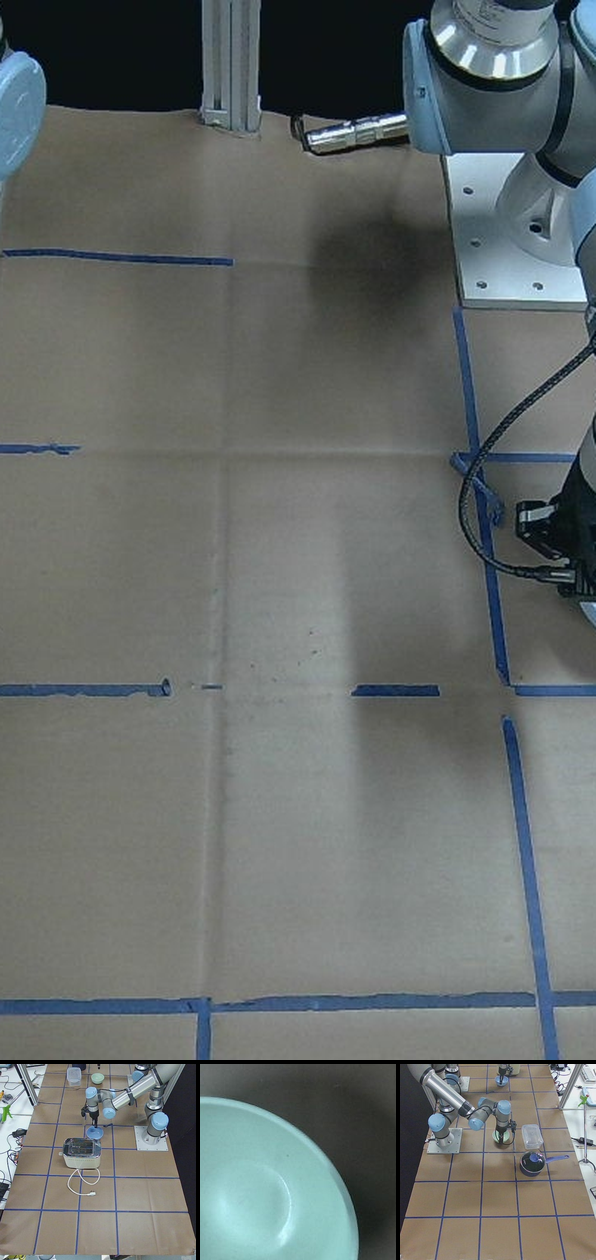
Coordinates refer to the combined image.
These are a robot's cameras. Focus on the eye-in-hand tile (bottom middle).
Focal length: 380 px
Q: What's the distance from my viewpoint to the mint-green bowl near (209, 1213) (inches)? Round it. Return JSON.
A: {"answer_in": 9}
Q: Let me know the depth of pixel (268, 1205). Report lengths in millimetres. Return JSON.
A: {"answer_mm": 233}
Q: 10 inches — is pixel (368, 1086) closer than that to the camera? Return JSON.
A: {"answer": true}
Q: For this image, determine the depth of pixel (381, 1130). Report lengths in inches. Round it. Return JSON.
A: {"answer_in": 8}
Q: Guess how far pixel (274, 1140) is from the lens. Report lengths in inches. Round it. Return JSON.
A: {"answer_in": 8}
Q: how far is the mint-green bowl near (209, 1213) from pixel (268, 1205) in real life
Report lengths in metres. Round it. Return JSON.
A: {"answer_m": 0.04}
